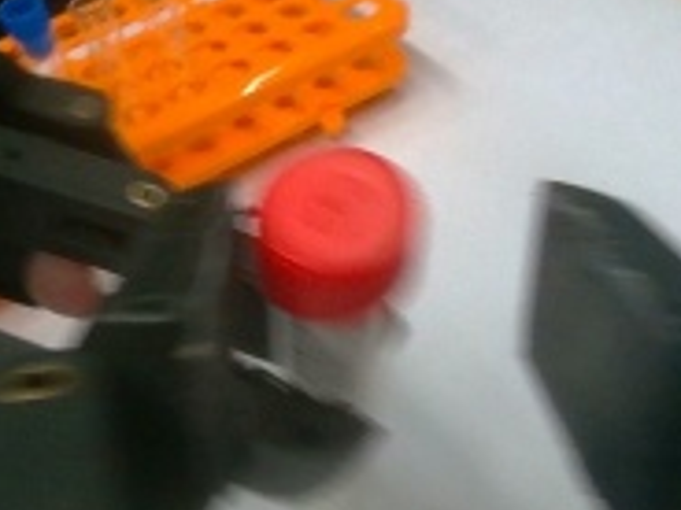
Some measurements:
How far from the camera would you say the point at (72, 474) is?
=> Around 5.9 centimeters
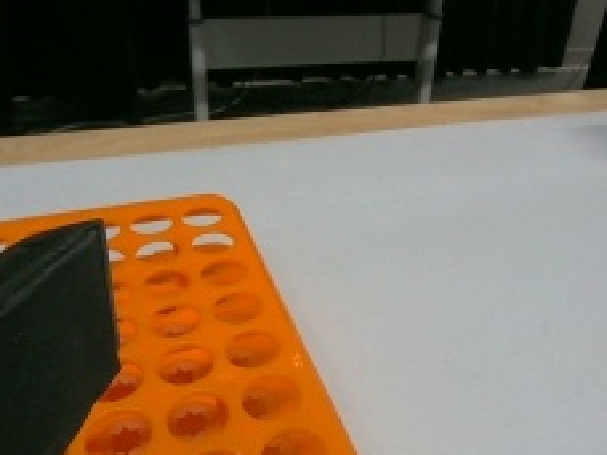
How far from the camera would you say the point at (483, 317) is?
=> Around 28.8 centimeters
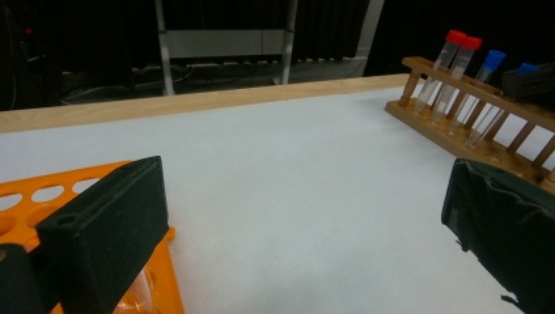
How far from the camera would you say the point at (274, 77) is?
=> Around 212.3 centimeters
